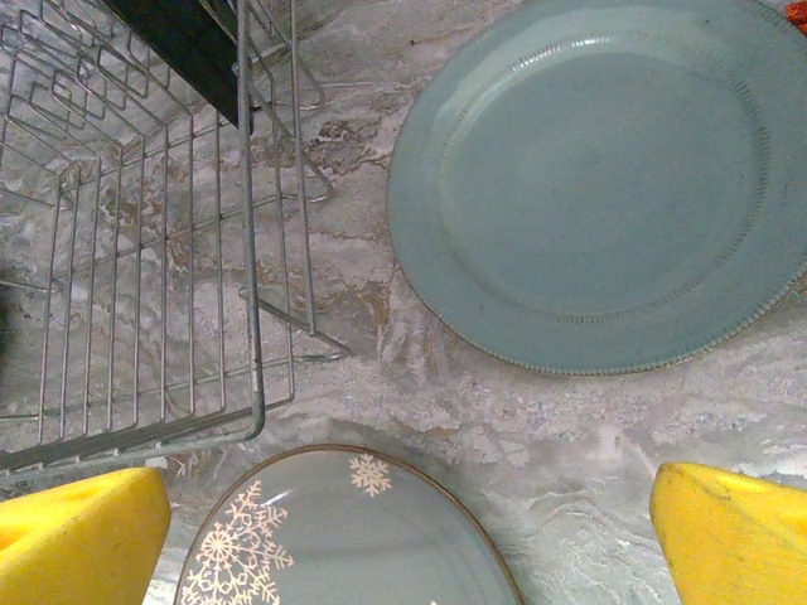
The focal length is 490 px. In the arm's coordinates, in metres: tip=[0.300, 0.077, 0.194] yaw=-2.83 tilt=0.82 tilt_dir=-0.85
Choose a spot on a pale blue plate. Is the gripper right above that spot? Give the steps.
Pale blue plate: at (593, 189)
Where the gripper would land: (550, 463)
Offset right in the picture ≈ 0.039 m
Offset up in the picture ≈ 0.141 m
Picture right, in the arm's axes = (cos(yaw), sin(yaw)) = (cos(-2.83), sin(-2.83)) = (-0.952, -0.307)
Picture up, in the arm's axes = (-sin(yaw), cos(yaw)) = (0.307, -0.952)
Move = offset right × picture right + offset up × picture up = 0.039 × (-0.952, -0.307) + 0.141 × (0.307, -0.952) = (0.006, -0.146) m
New position = tip + move = (0.300, 0.077) + (0.006, -0.146) = (0.306, -0.069) m
Length of the move = √(0.006² + (-0.146)²) = 0.146 m
Lined up (within 0.02 m)? 0.146 ≥ 0.02, so no
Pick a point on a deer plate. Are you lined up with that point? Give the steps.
Deer plate: at (341, 542)
Where the gripper would land: (550, 463)
Offset right in the picture ≈ -0.115 m
Offset up in the picture ≈ -0.042 m
Picture right, in the arm's axes = (cos(yaw), sin(yaw)) = (cos(-2.83), sin(-2.83)) = (-0.952, -0.307)
Picture up, in the arm's axes = (-sin(yaw), cos(yaw)) = (0.307, -0.952)
Move = offset right × picture right + offset up × picture up = -0.115 × (-0.952, -0.307) + (-0.042) × (0.307, -0.952) = (0.097, 0.075) m
New position = tip + move = (0.300, 0.077) + (0.097, 0.075) = (0.397, 0.152) m
Length of the move = √(0.097² + 0.075²) = 0.123 m
Lined up (within 0.02 m)? 0.123 ≥ 0.02, so no
